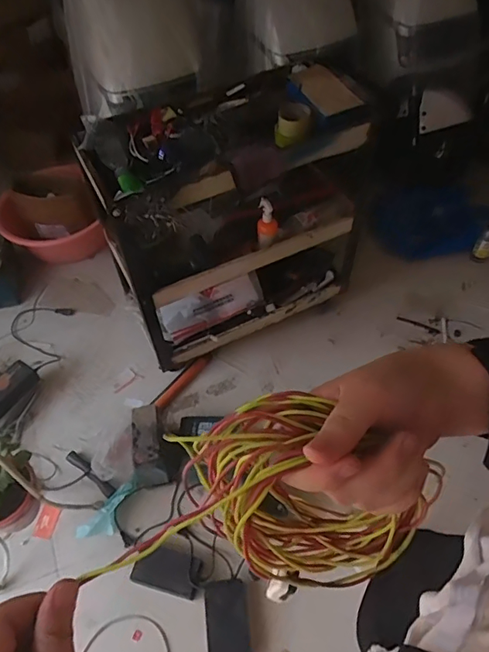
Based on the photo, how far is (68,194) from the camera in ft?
5.525

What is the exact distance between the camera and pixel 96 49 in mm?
1272

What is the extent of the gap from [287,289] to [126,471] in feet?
2.302

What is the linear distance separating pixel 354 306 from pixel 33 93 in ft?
4.875

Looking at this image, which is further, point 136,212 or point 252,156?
point 252,156

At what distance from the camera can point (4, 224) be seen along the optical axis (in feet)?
5.452

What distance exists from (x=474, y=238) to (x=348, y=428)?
1.678 metres

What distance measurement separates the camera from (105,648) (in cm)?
111.5

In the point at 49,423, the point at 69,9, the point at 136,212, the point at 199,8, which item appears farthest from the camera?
the point at 199,8

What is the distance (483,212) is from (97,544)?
5.197 feet

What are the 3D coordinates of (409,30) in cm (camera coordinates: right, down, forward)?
(49.0, -87.6, 144.6)

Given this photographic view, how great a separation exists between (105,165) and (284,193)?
0.522 meters

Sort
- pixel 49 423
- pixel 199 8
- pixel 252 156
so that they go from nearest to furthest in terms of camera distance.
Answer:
pixel 252 156 → pixel 49 423 → pixel 199 8

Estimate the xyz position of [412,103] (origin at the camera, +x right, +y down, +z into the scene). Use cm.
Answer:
(55.5, -73.8, 161.5)

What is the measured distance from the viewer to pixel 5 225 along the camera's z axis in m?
1.666

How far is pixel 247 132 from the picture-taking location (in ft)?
3.678

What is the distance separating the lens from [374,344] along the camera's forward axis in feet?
5.278

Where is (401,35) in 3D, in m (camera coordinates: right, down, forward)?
(0.470, -0.872, 1.462)

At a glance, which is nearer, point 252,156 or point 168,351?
point 252,156

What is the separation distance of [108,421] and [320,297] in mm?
751

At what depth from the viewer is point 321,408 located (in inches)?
10.98

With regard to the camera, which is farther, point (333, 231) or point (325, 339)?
point (325, 339)

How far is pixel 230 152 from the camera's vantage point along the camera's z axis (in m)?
1.073
